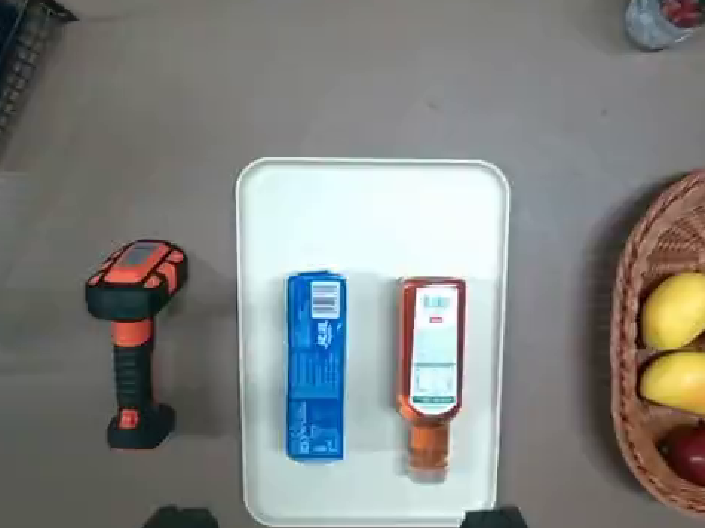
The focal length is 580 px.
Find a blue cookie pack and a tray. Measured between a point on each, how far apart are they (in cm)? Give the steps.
Blue cookie pack: pixel (318, 368), depth ≈ 53.4 cm
Tray: pixel (374, 186), depth ≈ 56.3 cm
Gap across the image ≈ 18.5 cm
Depth gap = 56.3 - 53.4 = 2.9 cm
Distance = √(gap across the image² + depth gap²) = √(18.5² + 2.9²) = 18.7 cm
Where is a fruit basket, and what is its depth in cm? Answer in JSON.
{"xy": [640, 424], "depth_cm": 57.3}
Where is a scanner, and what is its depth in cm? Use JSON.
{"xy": [135, 341], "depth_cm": 49.2}
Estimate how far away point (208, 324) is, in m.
0.584
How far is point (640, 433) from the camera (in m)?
0.564
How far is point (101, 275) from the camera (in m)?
0.494
